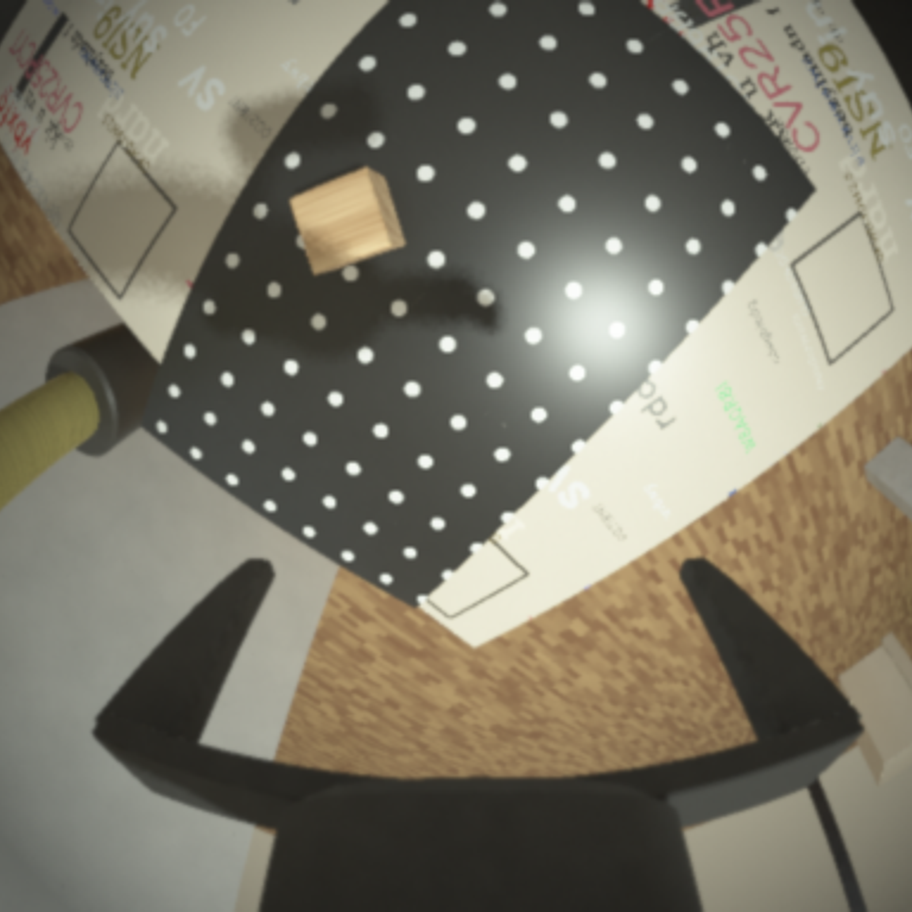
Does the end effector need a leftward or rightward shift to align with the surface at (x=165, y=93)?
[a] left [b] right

a

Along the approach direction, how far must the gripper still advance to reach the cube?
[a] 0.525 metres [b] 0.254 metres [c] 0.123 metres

c

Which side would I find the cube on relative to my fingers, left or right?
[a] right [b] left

b

